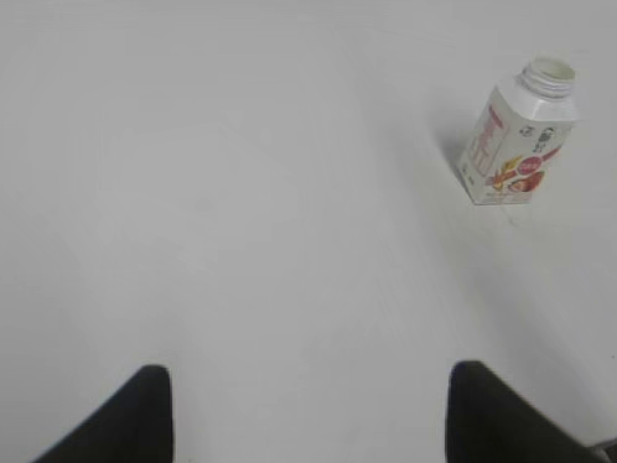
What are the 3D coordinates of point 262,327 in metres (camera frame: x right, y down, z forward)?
(-0.030, 0.063, 0.399)

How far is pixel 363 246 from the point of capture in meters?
0.458

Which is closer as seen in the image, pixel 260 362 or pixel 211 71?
pixel 260 362

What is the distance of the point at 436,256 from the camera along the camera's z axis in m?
0.461

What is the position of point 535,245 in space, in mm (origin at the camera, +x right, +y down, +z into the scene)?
(178, 11, 483)

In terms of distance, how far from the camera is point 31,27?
1.927 feet

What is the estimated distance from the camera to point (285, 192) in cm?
48.5

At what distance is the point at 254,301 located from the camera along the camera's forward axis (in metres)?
0.411

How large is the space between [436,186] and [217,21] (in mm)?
301

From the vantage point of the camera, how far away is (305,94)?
0.576 m

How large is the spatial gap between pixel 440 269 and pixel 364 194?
0.291ft

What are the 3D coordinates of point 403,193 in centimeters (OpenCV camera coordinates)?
(7.8, -3.1, 50.3)

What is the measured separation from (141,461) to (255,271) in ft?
1.093

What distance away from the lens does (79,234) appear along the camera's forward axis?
1.407 ft

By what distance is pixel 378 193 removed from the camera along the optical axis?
1.637ft

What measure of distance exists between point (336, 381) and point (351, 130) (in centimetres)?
25.2

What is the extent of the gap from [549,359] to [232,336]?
0.212 m

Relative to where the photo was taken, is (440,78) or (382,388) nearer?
(382,388)

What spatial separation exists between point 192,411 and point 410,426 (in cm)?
13.0

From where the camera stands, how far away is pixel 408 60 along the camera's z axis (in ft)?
2.100
